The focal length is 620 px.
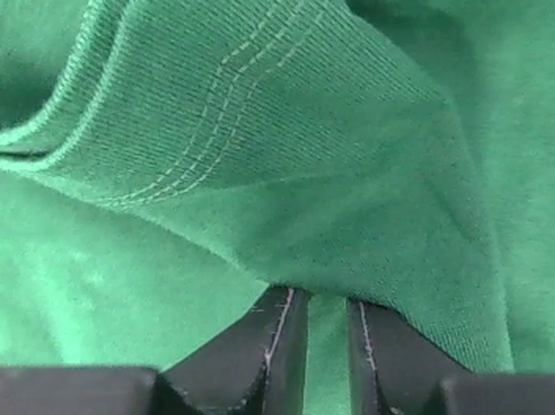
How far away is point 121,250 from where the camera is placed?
0.162 m

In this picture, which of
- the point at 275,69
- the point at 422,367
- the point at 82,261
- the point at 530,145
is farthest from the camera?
the point at 82,261

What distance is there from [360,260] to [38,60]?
0.077m

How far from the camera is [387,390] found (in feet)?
0.249

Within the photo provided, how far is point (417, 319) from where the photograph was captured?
12.3 cm

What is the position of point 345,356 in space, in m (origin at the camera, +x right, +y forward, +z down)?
(0.016, 0.147, 0.036)

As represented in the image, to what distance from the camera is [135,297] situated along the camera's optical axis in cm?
16.6

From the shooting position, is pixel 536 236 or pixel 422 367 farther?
pixel 536 236

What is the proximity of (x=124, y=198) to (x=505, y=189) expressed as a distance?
3.20 inches

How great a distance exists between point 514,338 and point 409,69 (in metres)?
0.074

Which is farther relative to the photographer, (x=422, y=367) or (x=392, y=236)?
(x=392, y=236)

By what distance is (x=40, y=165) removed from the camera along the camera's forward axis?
0.110 meters

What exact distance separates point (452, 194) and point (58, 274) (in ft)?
0.350

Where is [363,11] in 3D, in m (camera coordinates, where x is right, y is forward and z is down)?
(0.019, 0.132, -0.042)

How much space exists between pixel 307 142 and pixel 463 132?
3.5cm

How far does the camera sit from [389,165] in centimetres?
12.7

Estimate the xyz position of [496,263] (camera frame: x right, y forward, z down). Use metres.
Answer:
(0.049, 0.134, 0.013)

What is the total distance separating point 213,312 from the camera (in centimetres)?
16.3

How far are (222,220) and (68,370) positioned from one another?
0.092 meters

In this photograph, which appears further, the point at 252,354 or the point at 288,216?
the point at 288,216

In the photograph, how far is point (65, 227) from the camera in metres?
0.164

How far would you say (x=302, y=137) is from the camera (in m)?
0.119

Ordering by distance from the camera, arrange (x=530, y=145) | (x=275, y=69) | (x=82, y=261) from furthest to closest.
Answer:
(x=82, y=261) → (x=530, y=145) → (x=275, y=69)
